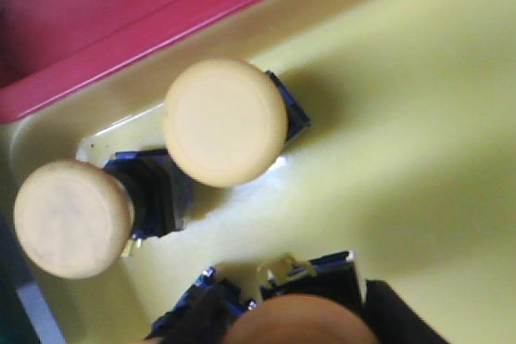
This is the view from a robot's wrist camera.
Operator: Would lifting the yellow tray at (x=441, y=164) straight up in the picture leave it on the right side of the image?
Robot: Yes
Operator: Is the yellow tray at (x=441, y=164)'s pixel x-coordinate less than half the image width?
Robot: No
